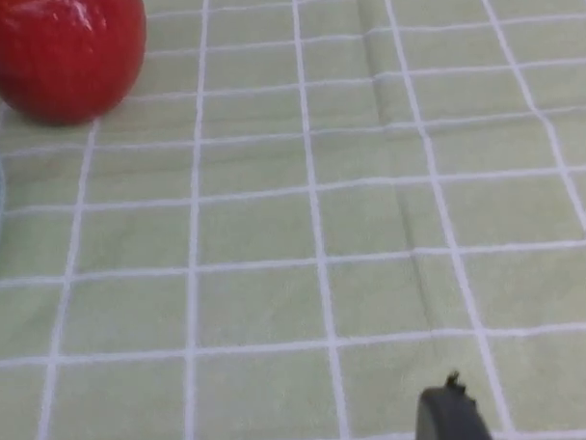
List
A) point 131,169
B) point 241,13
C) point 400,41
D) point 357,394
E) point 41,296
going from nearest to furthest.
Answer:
point 357,394, point 41,296, point 131,169, point 400,41, point 241,13

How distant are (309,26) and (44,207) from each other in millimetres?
172

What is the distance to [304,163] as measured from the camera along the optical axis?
0.365 metres

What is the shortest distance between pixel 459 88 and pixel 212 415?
197 millimetres

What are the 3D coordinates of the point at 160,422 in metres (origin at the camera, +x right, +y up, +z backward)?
(-0.042, -0.064, -0.274)

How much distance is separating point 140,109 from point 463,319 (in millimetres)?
186

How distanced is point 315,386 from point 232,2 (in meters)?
0.260

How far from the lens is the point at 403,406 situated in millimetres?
273

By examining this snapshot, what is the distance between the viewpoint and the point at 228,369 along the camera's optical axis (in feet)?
0.943

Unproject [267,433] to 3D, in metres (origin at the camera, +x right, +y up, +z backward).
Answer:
(-0.008, -0.066, -0.268)

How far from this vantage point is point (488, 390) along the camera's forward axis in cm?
27.5

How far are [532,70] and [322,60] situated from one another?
0.094 meters

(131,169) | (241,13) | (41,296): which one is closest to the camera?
(41,296)

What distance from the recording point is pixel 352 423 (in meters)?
0.270

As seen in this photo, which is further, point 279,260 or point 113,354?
point 279,260

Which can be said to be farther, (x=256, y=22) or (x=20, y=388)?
(x=256, y=22)

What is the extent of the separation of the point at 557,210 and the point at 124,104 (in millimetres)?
197

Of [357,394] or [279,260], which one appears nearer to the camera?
[357,394]

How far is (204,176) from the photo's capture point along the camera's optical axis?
0.364 meters

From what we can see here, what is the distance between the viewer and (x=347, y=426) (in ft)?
0.881

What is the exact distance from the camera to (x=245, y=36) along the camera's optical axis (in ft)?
1.462

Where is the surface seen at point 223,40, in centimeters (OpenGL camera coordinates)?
(-3.6, 9.2, -44.6)

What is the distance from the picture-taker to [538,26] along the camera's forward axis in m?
0.430
